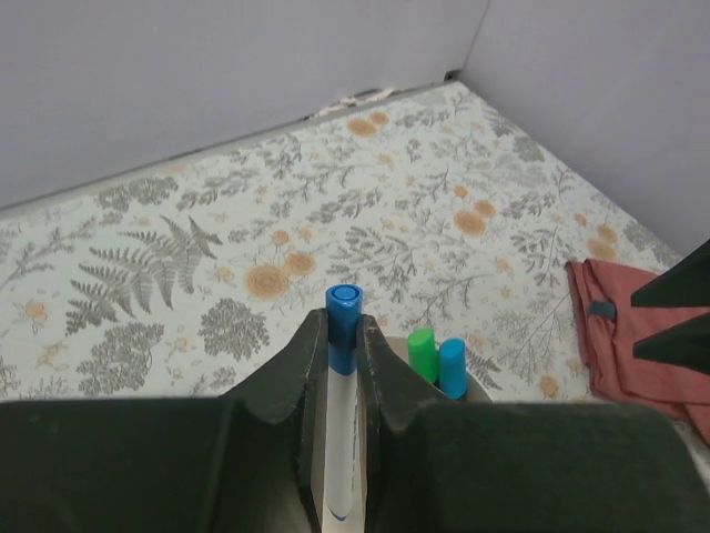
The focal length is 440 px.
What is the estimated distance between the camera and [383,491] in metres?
0.062

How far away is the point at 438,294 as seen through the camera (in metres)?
0.455

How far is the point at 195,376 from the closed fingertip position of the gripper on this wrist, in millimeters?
245

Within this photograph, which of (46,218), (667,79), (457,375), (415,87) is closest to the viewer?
(457,375)

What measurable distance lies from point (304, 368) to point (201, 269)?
1.126ft

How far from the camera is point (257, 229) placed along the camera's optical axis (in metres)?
0.456

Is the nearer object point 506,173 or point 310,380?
point 310,380

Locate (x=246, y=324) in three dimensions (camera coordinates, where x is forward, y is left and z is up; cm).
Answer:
(38.9, 8.9, -4.8)

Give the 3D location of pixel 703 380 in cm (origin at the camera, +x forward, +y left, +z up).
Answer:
(43.0, -35.8, -11.0)

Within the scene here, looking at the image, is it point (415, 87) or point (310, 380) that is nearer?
point (310, 380)

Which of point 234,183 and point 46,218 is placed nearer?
point 46,218

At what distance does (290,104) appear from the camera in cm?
58.4

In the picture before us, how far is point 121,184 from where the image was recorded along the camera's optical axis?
17.85 inches

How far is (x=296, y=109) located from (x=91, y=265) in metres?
0.342

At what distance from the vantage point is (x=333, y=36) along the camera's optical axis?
548mm

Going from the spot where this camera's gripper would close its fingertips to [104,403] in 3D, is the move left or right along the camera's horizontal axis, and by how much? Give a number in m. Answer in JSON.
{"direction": "left", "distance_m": 0.018}

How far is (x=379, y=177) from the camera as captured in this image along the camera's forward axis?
21.48 inches

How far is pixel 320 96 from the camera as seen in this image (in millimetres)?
609

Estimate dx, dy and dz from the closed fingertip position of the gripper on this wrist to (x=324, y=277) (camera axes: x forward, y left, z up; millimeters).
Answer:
(289, 21, 11)

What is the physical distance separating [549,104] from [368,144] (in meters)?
0.319

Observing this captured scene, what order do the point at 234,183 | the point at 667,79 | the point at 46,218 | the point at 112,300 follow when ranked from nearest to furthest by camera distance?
the point at 112,300
the point at 46,218
the point at 234,183
the point at 667,79

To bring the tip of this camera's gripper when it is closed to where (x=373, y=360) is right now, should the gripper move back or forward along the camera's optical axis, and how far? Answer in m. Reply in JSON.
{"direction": "back", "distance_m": 0.050}

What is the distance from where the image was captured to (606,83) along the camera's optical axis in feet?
1.994

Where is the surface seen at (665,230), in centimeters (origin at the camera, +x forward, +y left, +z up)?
(61.8, -45.9, 5.8)

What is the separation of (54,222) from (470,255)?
0.430 m

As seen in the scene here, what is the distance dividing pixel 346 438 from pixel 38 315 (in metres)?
0.309

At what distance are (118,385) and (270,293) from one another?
147 mm
